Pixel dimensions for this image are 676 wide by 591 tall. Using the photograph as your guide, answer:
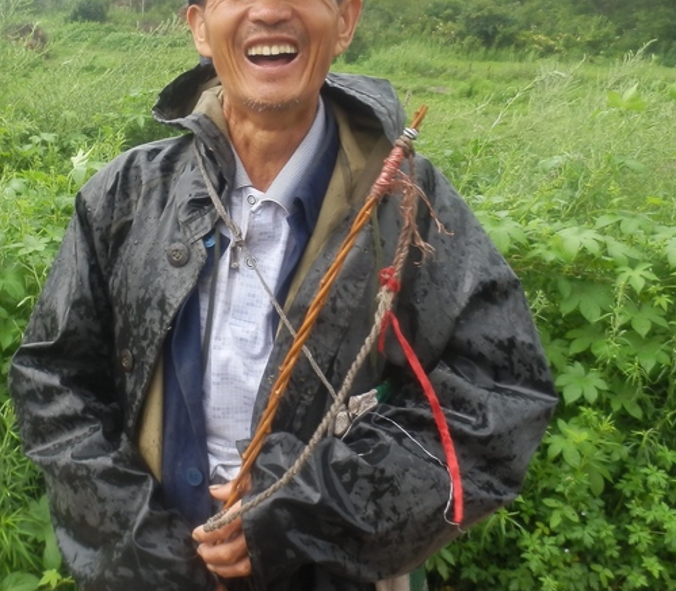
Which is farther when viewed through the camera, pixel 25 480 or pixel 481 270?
pixel 25 480

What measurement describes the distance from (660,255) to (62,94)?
3.94 m

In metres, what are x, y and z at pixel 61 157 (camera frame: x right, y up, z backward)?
(-1.69, 0.84, -4.63)

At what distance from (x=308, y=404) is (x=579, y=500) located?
2066 millimetres

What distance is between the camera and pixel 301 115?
139 centimetres

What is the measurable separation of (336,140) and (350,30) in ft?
0.73

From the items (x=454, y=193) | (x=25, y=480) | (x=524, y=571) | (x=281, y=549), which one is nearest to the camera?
(x=281, y=549)

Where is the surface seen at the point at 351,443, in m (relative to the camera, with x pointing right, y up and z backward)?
(0.02, -0.24, -1.25)

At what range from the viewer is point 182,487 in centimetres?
135

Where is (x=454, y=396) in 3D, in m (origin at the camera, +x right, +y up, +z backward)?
(0.19, -0.16, -1.27)

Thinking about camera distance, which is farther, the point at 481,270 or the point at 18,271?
the point at 18,271

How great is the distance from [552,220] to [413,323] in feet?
8.38

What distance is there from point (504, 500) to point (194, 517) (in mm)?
526

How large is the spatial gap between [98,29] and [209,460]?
11.4 metres

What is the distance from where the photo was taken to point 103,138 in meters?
4.60

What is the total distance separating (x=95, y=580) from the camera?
1288mm

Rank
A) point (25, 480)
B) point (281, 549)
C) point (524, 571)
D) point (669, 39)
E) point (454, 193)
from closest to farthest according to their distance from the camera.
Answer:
point (281, 549) < point (454, 193) < point (25, 480) < point (524, 571) < point (669, 39)

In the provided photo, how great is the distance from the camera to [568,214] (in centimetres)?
388

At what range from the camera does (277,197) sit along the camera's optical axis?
136 cm

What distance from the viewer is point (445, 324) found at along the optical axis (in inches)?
50.7

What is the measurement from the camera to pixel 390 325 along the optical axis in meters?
1.28

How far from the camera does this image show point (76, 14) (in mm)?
14450

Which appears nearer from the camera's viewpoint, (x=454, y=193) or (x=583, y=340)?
(x=454, y=193)
